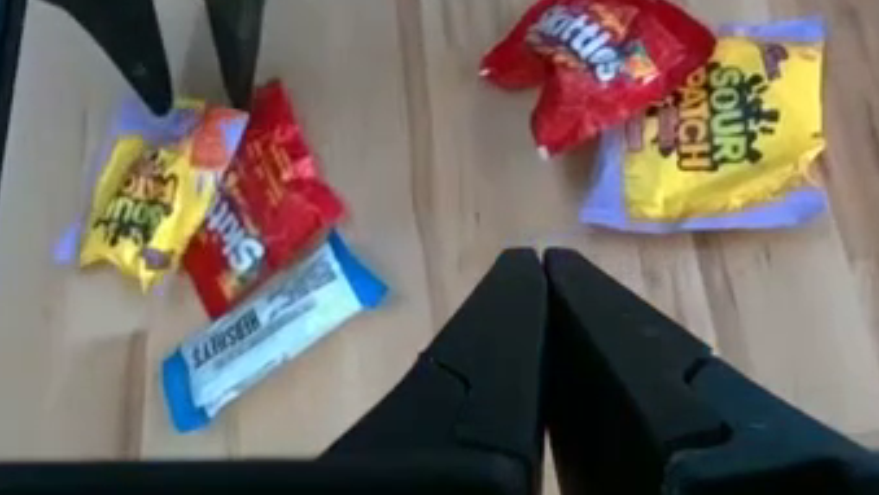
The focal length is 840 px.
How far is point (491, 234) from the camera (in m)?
0.306
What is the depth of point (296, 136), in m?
0.345
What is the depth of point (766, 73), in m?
0.280
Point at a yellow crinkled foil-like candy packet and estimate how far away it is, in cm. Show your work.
Pixel: (703, 167)
Edge pixels: (619, 127), (821, 124)
Size in the image = sqrt((821 - 619)^2 + (127 - 124)^2) = 202 px
True size ≈ 6.5 cm
Depth = focal length * true size / size in the image = 840 * 6.5 / 202 = 27.0 cm
